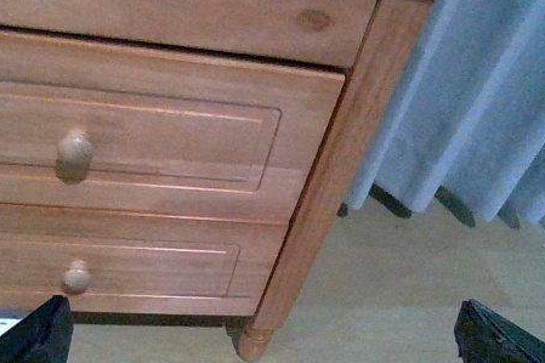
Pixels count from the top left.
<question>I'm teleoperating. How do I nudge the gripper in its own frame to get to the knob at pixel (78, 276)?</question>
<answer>left: 14.2 centimetres / down: 21.0 centimetres / forward: 29.2 centimetres</answer>
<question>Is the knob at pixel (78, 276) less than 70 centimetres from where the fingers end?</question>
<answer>yes</answer>
